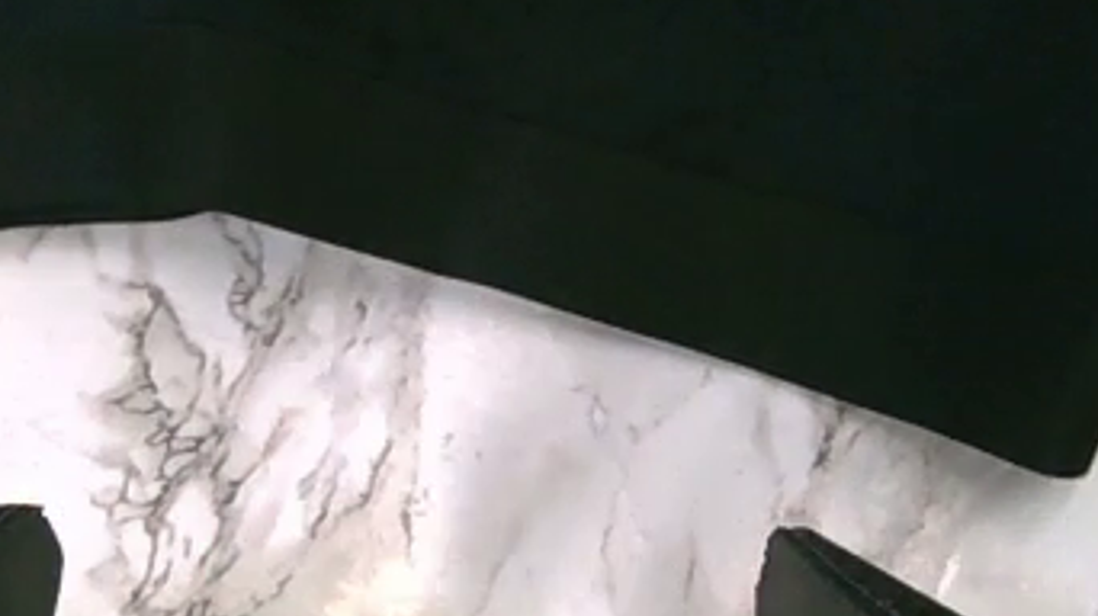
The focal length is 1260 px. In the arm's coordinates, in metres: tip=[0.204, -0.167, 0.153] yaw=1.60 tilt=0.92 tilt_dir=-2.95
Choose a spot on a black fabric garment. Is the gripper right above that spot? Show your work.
Black fabric garment: at (797, 1)
Going straight down, the gripper lands at: (528, 504)
Offset right in the image ~ 0.059 m
Offset up in the image ~ 0.108 m
Image right, in the arm's axes = (cos(yaw), sin(yaw)) = (cos(1.60), sin(1.60)) = (-0.029, 1.000)
Image up, in the arm's axes = (-sin(yaw), cos(yaw)) = (-1.000, -0.029)
Move = offset right * image right + offset up * image up = 0.059 * (-0.029, 1.000) + 0.108 * (-1.000, -0.029) = (-0.110, 0.056) m
Goal = tip + move = (0.204, -0.167) + (-0.110, 0.056) = (0.094, -0.111) m
Distance to move = sqrt((-0.110)**2 + 0.056**2) = 0.123 m
Lined up (within 0.02 m)? 0.123 >= 0.02, so no
